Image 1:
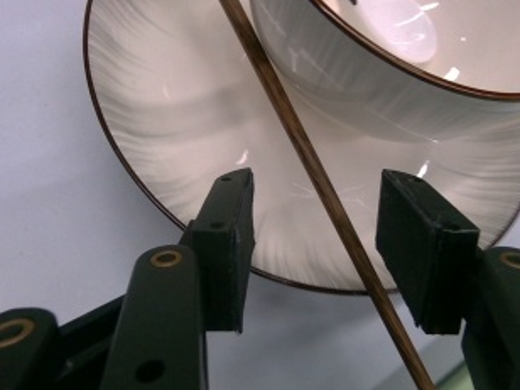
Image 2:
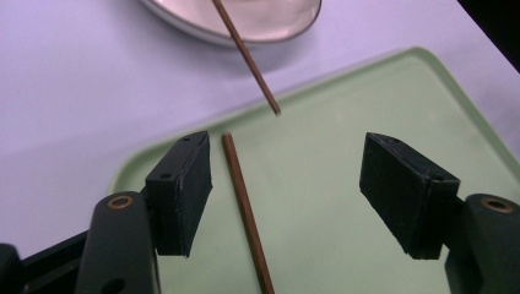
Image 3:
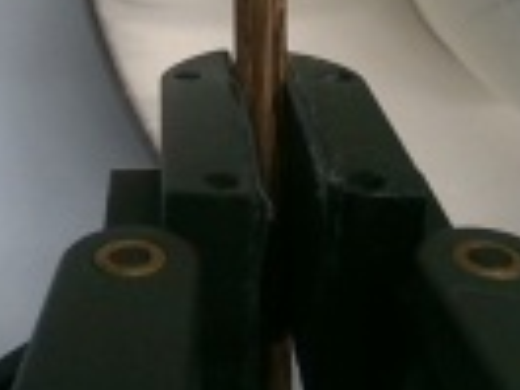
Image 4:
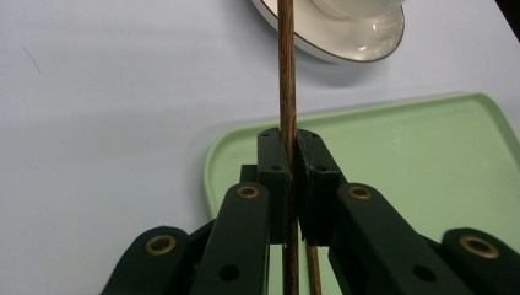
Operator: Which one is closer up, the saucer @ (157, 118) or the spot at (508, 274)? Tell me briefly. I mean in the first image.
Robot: It looks like the spot at (508, 274) is nearer.
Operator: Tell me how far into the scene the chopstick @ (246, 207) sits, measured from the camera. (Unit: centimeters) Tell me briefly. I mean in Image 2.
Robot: Roughly 17.0 cm from the viewpoint.
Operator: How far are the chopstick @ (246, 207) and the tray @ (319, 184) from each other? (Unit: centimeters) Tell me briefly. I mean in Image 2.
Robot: 6.3 cm
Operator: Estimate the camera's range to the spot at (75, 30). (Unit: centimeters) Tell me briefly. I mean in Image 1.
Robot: 15.7 cm from the camera.
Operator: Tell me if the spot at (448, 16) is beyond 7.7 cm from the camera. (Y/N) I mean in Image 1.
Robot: Y
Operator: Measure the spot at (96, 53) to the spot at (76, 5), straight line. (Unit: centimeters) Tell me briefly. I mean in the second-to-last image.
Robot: It's about 1.0 cm.
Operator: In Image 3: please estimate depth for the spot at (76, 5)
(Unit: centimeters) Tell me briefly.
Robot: The depth is 16.6 cm.
